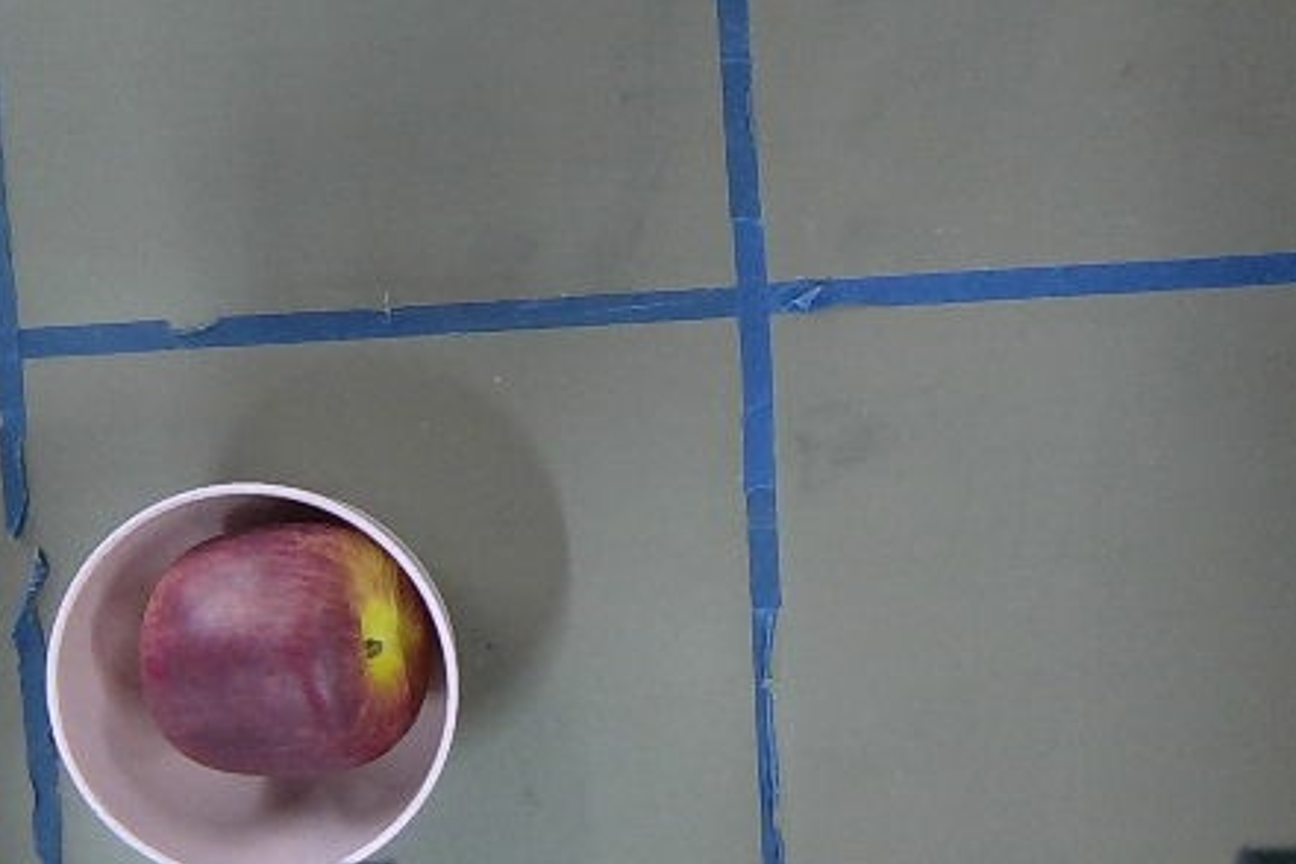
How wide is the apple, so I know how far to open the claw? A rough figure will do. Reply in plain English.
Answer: A grasp on the apple requires a jaw opening of about 8 centimetres.
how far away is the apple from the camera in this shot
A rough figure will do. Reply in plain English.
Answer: The distance from the camera to the apple is 37 centimetres.
